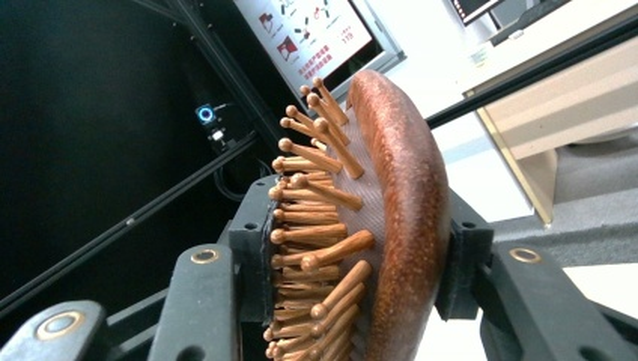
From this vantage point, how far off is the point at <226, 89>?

150.8 centimetres

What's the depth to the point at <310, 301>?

8.7 centimetres

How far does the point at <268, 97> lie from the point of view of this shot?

152.3 centimetres

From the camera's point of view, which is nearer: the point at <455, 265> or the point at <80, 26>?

the point at <455, 265>

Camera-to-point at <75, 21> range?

118.6 centimetres

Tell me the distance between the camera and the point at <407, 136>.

7.7 centimetres

